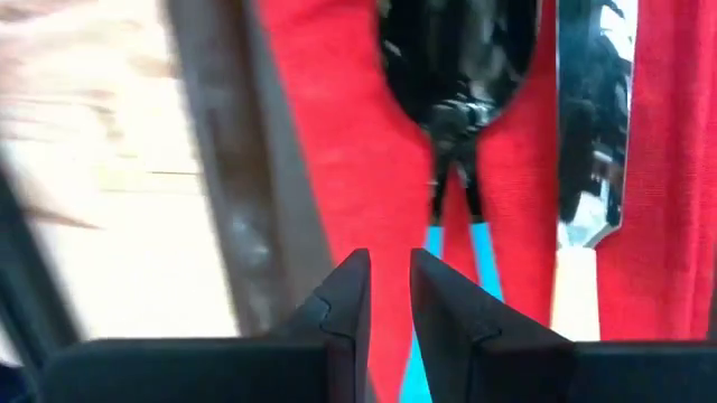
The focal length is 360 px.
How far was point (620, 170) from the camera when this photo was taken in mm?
97

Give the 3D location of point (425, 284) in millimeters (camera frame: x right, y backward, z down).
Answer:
(15, -83, 18)

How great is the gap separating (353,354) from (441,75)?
0.265 ft

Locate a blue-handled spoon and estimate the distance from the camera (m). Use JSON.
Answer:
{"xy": [454, 67], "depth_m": 0.103}

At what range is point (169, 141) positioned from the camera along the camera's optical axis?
0.173 meters

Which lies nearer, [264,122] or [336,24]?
[336,24]

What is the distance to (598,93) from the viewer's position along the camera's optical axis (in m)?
0.091

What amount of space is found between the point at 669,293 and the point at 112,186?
10.00 inches

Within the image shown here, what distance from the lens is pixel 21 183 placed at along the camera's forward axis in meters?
0.238

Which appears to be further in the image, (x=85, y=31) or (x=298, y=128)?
(x=85, y=31)

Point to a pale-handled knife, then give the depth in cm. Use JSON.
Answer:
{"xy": [583, 169], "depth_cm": 10.1}

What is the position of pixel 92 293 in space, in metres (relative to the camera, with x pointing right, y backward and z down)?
(-0.197, -0.263, 0.065)

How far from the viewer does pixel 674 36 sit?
8.1 centimetres

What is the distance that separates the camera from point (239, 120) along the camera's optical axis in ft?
0.470

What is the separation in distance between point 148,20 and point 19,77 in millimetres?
107

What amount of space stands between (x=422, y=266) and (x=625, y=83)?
0.220 feet

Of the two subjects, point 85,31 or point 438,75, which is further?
point 85,31

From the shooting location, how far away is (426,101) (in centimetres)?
11.1

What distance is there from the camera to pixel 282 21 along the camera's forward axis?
4.69 inches
